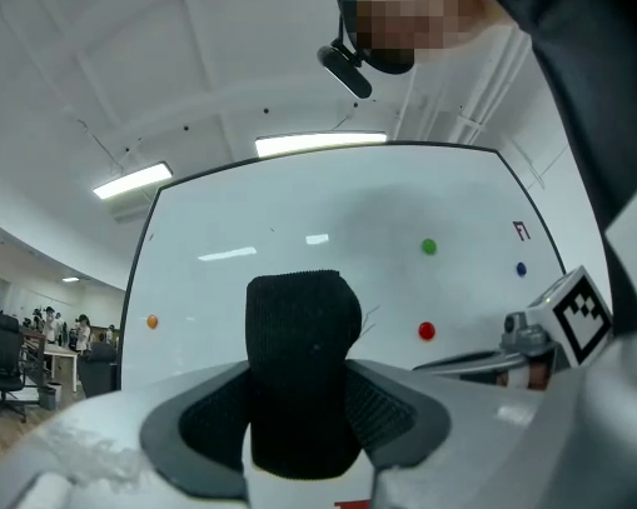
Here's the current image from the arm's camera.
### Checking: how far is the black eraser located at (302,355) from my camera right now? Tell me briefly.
The black eraser located at (302,355) appears at a camera distance of 8.1 centimetres.

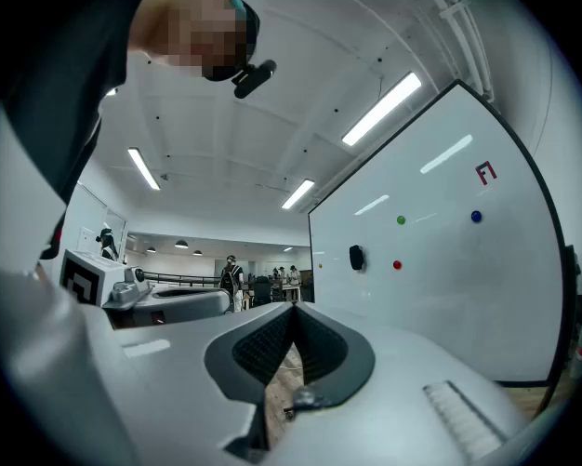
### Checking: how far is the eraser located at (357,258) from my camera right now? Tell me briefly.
The eraser located at (357,258) appears at a camera distance of 59.4 centimetres.

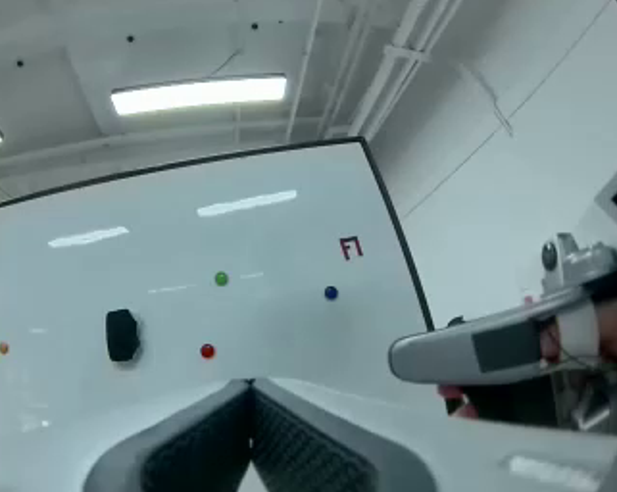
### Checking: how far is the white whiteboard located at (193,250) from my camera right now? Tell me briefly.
The white whiteboard located at (193,250) appears at a camera distance of 65.0 centimetres.

